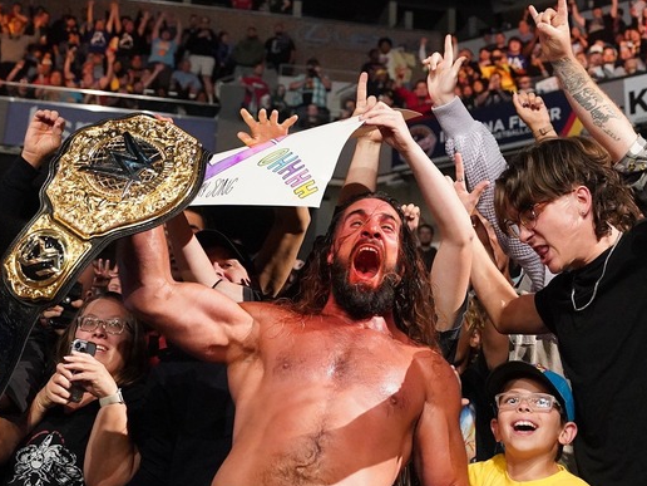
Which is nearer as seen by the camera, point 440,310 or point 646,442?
point 646,442

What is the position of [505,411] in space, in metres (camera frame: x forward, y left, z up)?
(2.81, -0.57, -0.52)

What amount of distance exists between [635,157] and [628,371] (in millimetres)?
749

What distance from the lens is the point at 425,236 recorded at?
787cm

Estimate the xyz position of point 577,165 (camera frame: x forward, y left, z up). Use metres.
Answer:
(2.71, -0.76, 0.23)

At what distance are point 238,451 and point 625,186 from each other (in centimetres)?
140

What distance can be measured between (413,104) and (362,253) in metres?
10.1

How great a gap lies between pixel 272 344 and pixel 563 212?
941 mm

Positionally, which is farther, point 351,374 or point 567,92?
point 567,92

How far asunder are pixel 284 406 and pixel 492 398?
0.86m

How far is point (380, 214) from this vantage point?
9.38 feet

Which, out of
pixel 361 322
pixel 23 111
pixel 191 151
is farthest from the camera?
pixel 23 111

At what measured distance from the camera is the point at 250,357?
8.49 ft

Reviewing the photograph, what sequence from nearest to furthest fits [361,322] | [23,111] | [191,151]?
[191,151] < [361,322] < [23,111]

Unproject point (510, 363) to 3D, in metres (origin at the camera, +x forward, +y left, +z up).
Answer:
(2.87, -0.60, -0.38)

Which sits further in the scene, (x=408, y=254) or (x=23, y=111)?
(x=23, y=111)

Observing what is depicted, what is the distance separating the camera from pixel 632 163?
283cm

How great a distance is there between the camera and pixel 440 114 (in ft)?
11.8

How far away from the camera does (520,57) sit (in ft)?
43.3

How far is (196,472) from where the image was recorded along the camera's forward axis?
9.59ft

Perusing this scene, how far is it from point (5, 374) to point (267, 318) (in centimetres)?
83

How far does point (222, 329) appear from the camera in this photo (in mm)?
2524

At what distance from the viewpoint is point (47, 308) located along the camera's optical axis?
204cm
